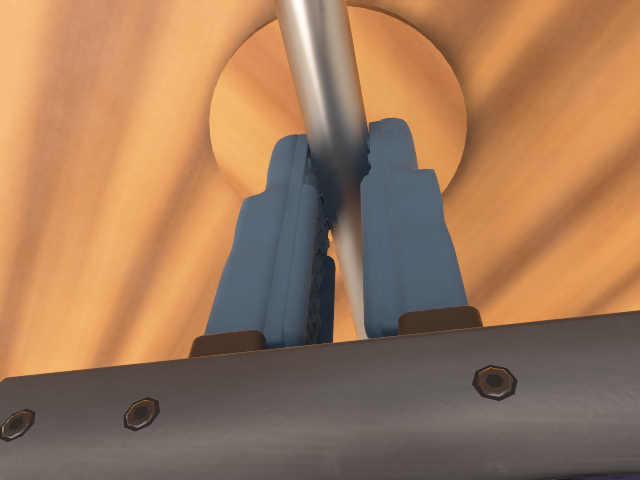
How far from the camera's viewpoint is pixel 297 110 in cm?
20.0

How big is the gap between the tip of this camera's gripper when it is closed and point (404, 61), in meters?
0.060

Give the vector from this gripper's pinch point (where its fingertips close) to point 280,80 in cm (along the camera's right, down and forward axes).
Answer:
(-2.2, -3.8, 4.2)

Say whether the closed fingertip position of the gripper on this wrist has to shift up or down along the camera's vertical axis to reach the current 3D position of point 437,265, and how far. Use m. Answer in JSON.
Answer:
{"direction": "down", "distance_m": 0.024}

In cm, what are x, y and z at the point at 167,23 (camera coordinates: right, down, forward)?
(-5.5, -7.7, 18.9)

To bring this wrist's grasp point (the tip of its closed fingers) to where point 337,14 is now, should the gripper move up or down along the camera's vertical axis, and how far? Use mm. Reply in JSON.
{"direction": "up", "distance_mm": 29}

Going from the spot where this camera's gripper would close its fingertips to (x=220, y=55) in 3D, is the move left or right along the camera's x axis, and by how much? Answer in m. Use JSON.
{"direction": "left", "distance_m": 0.045}

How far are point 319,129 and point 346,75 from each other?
14 mm

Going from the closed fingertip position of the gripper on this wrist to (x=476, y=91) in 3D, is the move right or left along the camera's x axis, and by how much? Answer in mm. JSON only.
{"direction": "right", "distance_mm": 51}

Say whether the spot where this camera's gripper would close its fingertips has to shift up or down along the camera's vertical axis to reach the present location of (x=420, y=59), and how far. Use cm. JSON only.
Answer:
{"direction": "up", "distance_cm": 4.4}

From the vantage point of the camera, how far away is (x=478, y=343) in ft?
0.211

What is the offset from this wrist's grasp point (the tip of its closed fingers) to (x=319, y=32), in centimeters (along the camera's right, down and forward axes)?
(-0.8, -2.5, -3.7)

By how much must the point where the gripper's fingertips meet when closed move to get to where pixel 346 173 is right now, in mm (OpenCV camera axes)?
(-1, 3, -16)

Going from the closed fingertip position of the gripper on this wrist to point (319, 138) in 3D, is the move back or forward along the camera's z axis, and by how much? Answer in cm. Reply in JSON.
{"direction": "back", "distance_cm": 2.1}

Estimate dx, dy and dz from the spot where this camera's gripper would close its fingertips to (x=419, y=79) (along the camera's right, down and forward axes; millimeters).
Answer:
(28, -38, 39)

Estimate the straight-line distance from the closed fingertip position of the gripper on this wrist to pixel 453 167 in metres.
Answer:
0.076

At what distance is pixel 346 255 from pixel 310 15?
0.067 meters

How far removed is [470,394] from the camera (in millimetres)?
59

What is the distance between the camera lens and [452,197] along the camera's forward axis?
0.748 feet
